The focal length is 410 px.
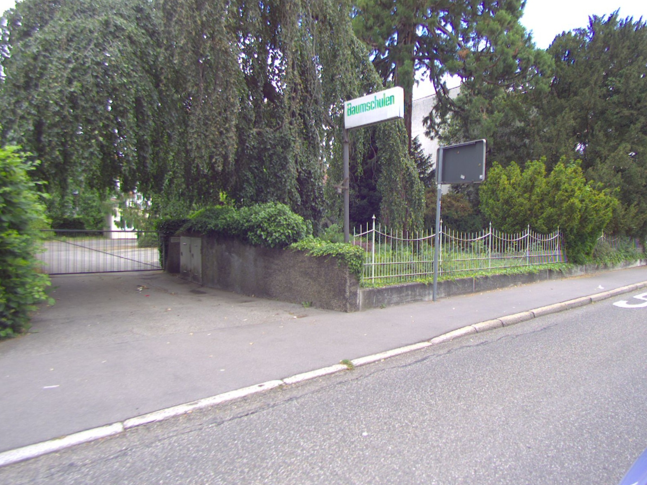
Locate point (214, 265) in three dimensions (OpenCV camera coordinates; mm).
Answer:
(-2609, 524, 9884)

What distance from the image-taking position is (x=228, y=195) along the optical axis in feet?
40.3

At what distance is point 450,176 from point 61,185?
879 centimetres

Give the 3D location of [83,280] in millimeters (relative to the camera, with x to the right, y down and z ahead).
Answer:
(-5917, 907, 10307)

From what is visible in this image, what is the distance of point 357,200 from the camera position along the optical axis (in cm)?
3051

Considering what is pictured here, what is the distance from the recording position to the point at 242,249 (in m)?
9.17

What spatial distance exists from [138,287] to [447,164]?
7401mm

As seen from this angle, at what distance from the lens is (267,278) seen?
8.67 meters

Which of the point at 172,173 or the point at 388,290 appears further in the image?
the point at 172,173

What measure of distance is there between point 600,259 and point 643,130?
6783 mm

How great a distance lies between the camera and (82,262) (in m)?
15.6

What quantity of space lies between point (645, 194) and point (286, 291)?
721 inches

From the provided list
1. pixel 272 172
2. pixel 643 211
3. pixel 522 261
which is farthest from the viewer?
pixel 643 211

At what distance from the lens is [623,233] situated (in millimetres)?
17582

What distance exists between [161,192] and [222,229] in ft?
16.1

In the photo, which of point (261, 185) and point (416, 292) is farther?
point (261, 185)

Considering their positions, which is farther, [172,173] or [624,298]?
[172,173]

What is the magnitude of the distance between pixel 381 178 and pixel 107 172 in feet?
25.3

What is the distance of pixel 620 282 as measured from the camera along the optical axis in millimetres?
12030

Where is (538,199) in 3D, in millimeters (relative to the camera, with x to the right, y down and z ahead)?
(7520, -1430, 14020)

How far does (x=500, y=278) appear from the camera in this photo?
10.7 m

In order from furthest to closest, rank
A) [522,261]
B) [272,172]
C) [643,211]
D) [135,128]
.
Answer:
[643,211]
[522,261]
[272,172]
[135,128]

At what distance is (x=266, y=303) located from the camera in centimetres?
789
